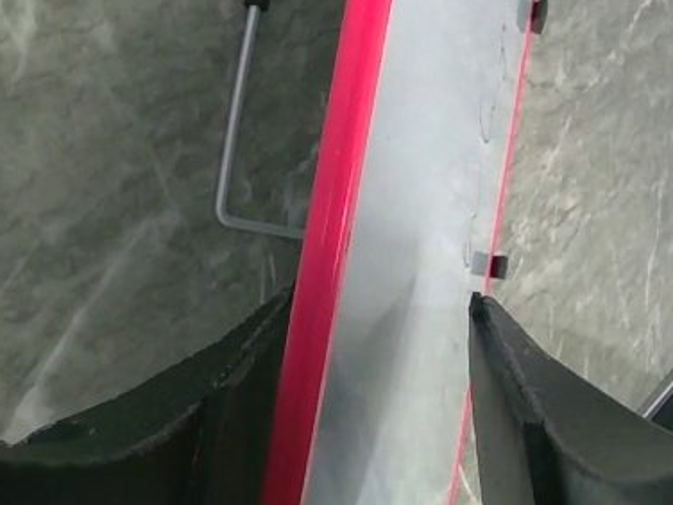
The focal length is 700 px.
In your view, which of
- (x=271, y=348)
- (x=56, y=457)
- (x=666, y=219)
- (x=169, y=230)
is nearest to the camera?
(x=56, y=457)

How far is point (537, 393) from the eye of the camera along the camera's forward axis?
8.9 centimetres

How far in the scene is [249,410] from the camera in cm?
9.7

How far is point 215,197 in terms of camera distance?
30.7 centimetres

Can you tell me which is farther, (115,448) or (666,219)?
(666,219)

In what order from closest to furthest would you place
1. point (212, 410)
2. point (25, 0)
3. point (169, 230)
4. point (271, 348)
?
point (212, 410) → point (271, 348) → point (25, 0) → point (169, 230)

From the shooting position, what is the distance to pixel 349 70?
0.323 ft

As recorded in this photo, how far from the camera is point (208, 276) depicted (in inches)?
12.15

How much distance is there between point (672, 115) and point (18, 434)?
1.725ft

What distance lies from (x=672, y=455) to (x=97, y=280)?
9.72 inches

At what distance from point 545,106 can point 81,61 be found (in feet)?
0.966

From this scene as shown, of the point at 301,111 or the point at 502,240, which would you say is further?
the point at 502,240

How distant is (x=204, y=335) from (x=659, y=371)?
0.446 meters

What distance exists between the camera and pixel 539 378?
9.4cm

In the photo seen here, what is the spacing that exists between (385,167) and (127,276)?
0.643 feet

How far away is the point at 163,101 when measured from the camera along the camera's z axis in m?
0.288

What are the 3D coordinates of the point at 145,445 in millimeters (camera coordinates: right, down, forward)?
(-19, 19, 72)

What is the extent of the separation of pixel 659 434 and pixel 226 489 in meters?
0.051

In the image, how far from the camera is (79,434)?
0.078m

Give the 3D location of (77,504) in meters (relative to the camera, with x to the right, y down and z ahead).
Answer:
(-0.017, 0.017, 0.050)

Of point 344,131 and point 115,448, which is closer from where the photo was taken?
point 115,448

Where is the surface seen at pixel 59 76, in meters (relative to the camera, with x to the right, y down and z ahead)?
(-0.099, -0.064, 0.263)

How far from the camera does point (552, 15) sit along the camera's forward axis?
0.441 metres
